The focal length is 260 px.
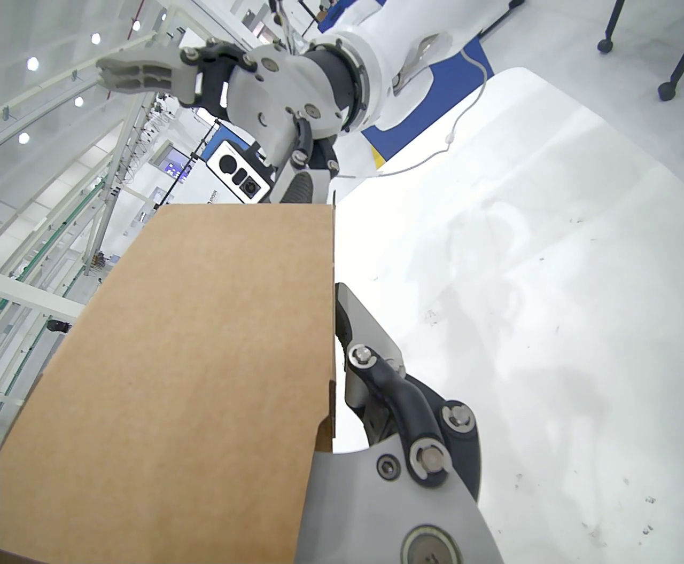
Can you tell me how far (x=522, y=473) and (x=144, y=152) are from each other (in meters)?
7.69

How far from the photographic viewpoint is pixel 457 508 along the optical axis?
0.05m

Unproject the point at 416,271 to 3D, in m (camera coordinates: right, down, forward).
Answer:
(0.129, -0.027, 0.396)

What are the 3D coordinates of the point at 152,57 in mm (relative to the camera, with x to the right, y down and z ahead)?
(-98, -126, 127)

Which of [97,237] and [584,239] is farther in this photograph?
[97,237]

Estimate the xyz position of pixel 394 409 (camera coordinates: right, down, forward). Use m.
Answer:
(0.017, 0.033, 0.070)

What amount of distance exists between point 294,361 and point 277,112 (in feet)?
0.52

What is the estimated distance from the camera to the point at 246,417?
0.182 ft

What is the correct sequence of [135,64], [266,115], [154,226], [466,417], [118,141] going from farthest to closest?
[118,141], [266,115], [135,64], [154,226], [466,417]

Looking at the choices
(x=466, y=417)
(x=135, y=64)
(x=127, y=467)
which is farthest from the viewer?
(x=135, y=64)

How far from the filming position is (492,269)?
0.31m

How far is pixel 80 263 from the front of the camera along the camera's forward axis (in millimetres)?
5018

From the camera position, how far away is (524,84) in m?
0.38

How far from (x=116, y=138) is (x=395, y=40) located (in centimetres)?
772.5

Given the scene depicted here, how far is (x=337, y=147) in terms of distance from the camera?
2744mm

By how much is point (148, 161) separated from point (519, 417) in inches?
296.81

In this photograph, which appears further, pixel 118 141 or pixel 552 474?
pixel 118 141

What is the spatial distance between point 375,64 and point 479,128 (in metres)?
0.33

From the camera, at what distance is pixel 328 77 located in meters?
0.17

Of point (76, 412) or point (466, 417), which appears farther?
point (466, 417)

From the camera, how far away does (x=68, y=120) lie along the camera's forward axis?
13.780 ft

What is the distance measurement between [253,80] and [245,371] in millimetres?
169

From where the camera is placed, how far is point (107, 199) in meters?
5.22
